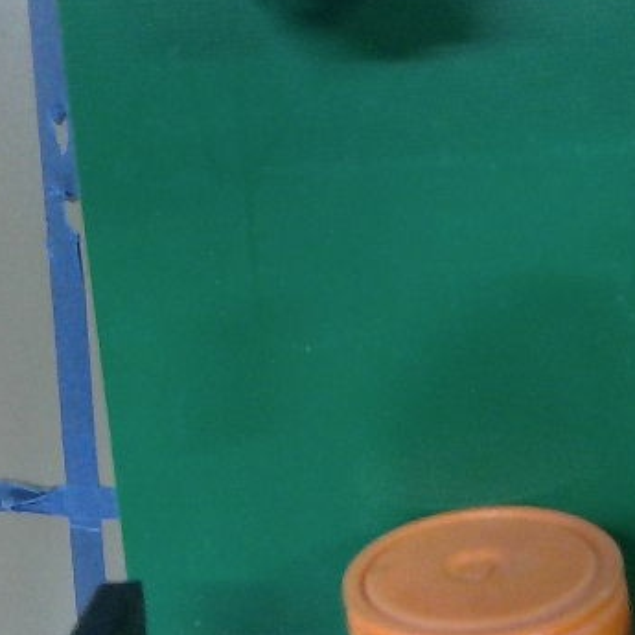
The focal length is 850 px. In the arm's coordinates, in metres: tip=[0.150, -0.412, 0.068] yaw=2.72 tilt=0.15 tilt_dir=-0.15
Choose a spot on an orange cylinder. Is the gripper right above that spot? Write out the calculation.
Orange cylinder: at (490, 586)
Going straight down, the gripper lands at: (401, 602)
Error right in the image ≈ 0.016 m
Error up in the image ≈ 0.011 m
Image right, in the arm's axes = (cos(yaw), sin(yaw)) = (cos(2.72), sin(2.72)) = (-0.912, 0.409)
Image up, in the arm's axes = (-sin(yaw), cos(yaw)) = (-0.409, -0.912)
Move = error right × image right + error up × image up = 0.016 × (-0.912, 0.409) + 0.011 × (-0.409, -0.912) = (-0.019, -0.003) m
Goal = tip + move = (0.150, -0.412) + (-0.019, -0.003) = (0.131, -0.415) m
Distance to move = √((-0.019)² + (-0.003)²) = 0.019 m
Lined up (within 0.02 m)? 0.019 < 0.02, so yes
